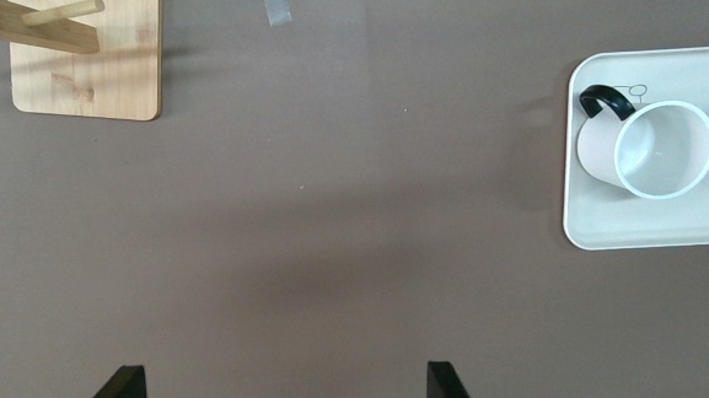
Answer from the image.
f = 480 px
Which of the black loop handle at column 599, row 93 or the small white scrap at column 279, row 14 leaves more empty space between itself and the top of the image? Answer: The black loop handle
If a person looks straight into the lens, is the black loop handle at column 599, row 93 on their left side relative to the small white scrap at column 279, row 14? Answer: Yes
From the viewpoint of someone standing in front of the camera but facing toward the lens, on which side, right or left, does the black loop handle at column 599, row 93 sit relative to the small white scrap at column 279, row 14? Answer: Left
